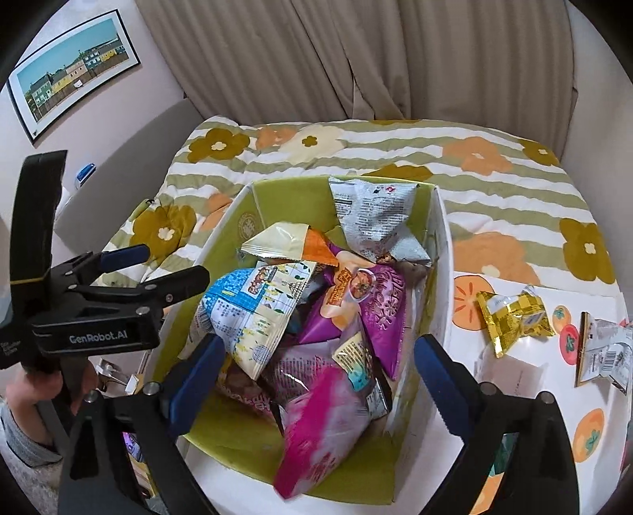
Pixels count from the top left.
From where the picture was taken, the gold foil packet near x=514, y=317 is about 19.1 cm away.
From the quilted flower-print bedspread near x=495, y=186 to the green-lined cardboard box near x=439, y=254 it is 61.7 cm.
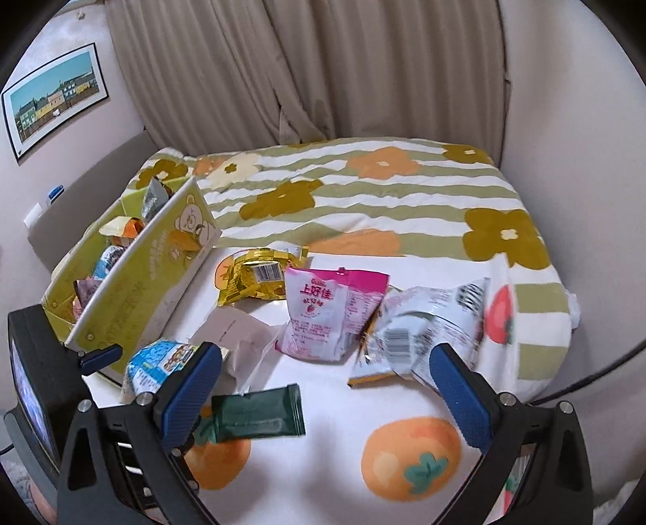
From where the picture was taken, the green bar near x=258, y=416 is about 18.9 cm away.
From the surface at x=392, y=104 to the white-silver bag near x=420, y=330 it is 115.9 cm.
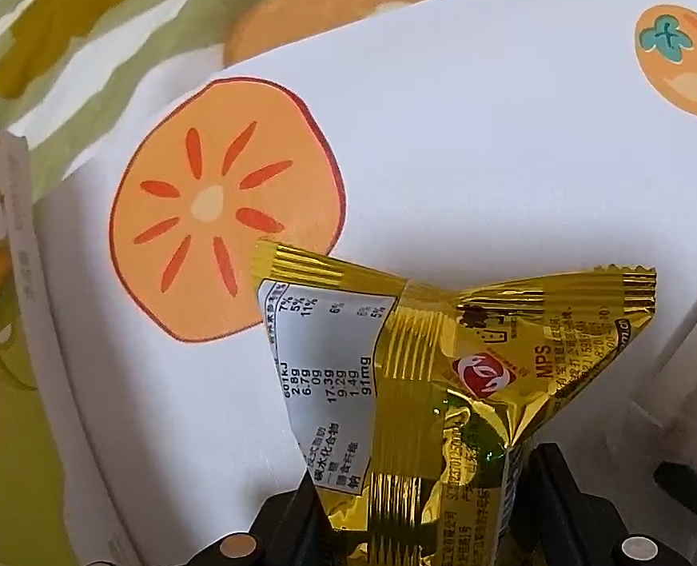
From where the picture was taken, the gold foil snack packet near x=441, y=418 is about 8.1 cm away.
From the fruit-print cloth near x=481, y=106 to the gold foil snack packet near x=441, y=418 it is 9.7 cm.
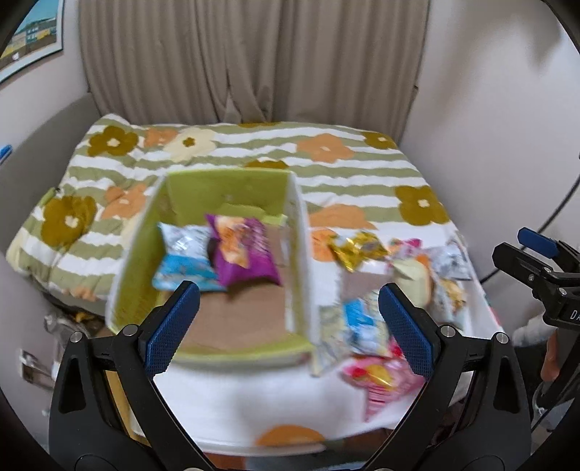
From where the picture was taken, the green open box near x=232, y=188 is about 39.3 cm away.
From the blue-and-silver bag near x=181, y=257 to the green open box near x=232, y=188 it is 15.9 cm.
